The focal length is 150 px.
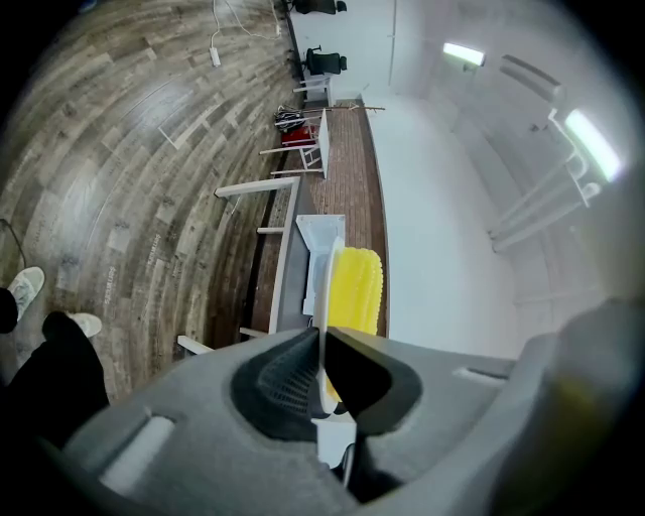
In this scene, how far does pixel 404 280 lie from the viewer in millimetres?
1248

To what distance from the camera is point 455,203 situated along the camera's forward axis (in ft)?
4.532

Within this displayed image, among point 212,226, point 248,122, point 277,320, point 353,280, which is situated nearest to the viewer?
point 353,280

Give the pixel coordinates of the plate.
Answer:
[326,284]

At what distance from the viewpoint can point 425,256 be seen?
127.7 centimetres

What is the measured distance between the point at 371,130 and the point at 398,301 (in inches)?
96.99

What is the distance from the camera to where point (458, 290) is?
3.725ft

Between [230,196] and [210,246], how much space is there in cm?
50.5

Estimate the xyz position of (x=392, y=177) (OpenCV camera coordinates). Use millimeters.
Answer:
(826, -931, 1580)

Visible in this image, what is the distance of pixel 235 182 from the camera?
124.7 cm

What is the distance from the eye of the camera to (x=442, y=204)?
139.9 cm

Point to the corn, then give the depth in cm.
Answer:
(358,293), 12.8 cm

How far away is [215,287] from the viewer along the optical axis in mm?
1099

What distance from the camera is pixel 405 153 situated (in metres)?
1.676

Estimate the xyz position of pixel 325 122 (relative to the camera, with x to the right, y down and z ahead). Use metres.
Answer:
(0.031, -1.581, 1.442)

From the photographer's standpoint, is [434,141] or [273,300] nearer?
[273,300]

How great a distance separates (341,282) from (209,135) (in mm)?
1489

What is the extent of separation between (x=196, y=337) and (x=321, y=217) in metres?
1.242

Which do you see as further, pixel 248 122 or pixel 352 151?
pixel 352 151
